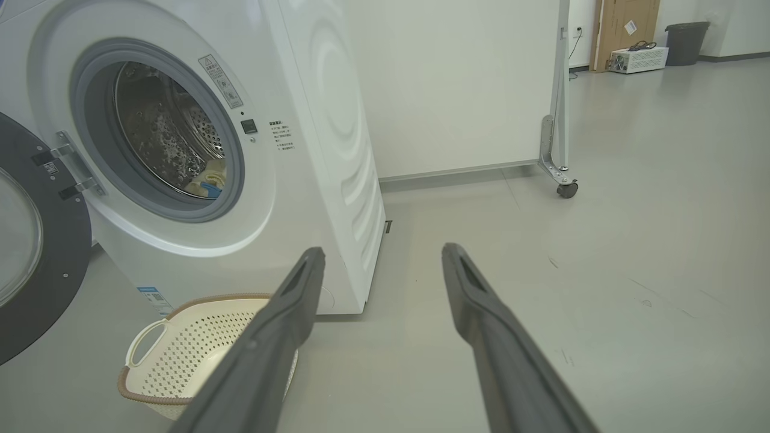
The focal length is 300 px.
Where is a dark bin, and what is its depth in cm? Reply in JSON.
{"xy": [684, 42], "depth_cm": 215.2}
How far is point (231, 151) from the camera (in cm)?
51.6
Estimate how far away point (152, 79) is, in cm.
67.8
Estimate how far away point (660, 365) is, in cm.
48.8
